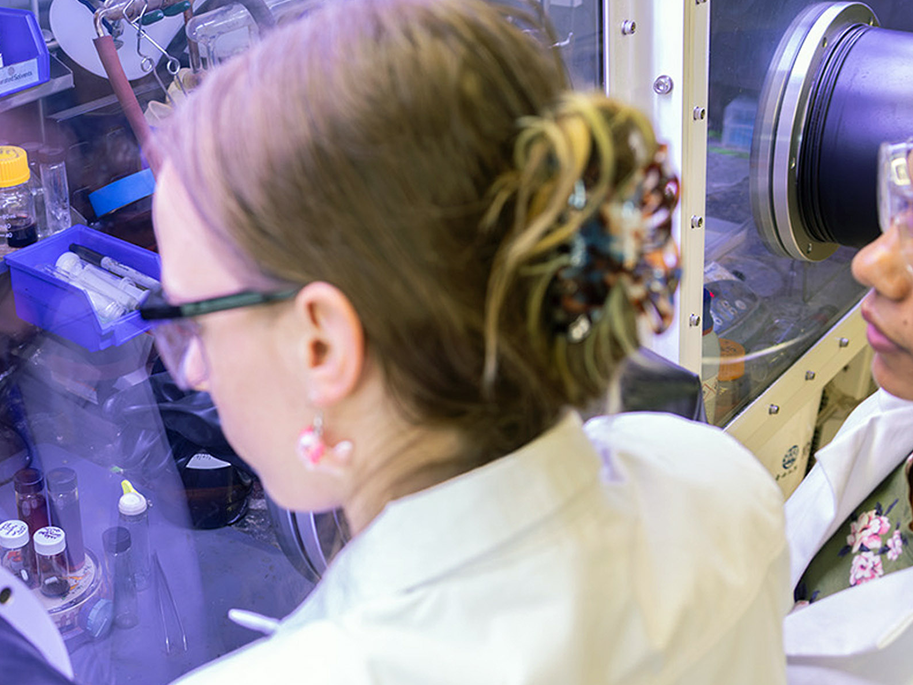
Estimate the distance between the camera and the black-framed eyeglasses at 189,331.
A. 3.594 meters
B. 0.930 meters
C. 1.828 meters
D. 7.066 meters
B
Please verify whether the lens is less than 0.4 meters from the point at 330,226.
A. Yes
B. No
B
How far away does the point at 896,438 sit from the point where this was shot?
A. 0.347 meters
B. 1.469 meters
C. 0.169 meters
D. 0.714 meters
B
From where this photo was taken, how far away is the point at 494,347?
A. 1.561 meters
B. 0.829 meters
B
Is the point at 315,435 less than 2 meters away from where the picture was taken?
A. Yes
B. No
A
